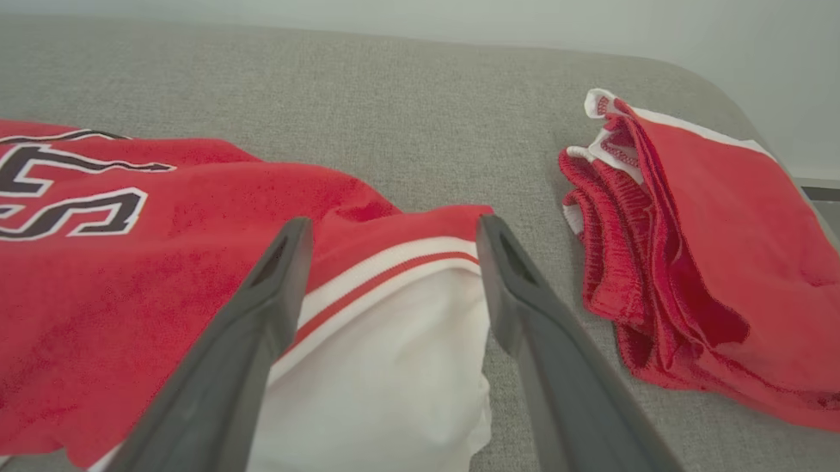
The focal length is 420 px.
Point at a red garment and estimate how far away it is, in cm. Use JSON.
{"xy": [745, 323], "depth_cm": 15.0}
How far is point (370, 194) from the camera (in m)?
0.19
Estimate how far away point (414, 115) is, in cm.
27.5
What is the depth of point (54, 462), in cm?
14.5
